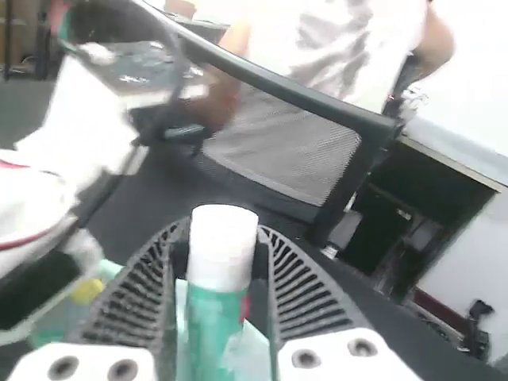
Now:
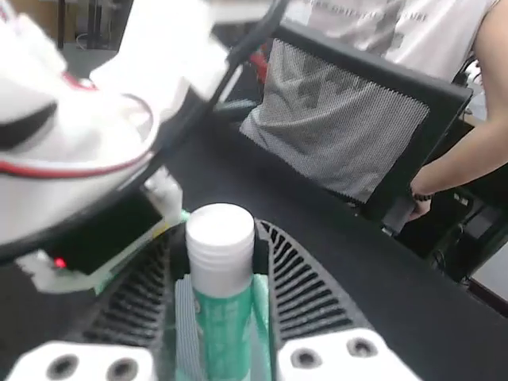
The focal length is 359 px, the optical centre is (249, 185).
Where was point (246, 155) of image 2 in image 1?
[194, 183]
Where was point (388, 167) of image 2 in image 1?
[329, 188]
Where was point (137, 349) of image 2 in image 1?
on the gripper
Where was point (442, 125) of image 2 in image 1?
[372, 151]
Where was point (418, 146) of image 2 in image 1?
[353, 169]
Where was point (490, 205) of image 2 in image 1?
[429, 217]
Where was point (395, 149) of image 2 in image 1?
[334, 173]
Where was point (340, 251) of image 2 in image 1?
hidden
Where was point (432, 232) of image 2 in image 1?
[379, 245]
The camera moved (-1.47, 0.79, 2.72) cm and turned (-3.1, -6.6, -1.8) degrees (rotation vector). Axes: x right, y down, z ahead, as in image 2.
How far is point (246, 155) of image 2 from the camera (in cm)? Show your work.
Match in image 1: (194, 183)
Lens distortion: small
Corrected for the turn = (194, 183) rotated by (3.1, 6.6, 1.8) degrees = (236, 163)
Parallax in x = 236 - 246 = -10 px
Pixels from centre = 236 - 249 = -13 px
Depth = (focal length * move right - pixels from centre * move ahead) / parallax = (359 * (-1.47) - (-13) * 2.72) / (-10) = (-527.73 - (-35.36)) / (-10) = -492.37 / (-10) = 49.2 cm
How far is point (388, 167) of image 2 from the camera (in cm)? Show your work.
Match in image 1: (329, 188)
Lens distortion: small
Corrected for the turn = (329, 188) rotated by (3.1, 6.6, 1.8) degrees = (374, 172)
Parallax in x = 374 - 388 = -14 px
Pixels from centre = 374 - 249 = 125 px
Depth = (focal length * move right - pixels from centre * move ahead) / parallax = (359 * (-1.47) - 125 * 2.72) / (-14) = (-527.73 - 340) / (-14) = -867.73 / (-14) = 62.0 cm
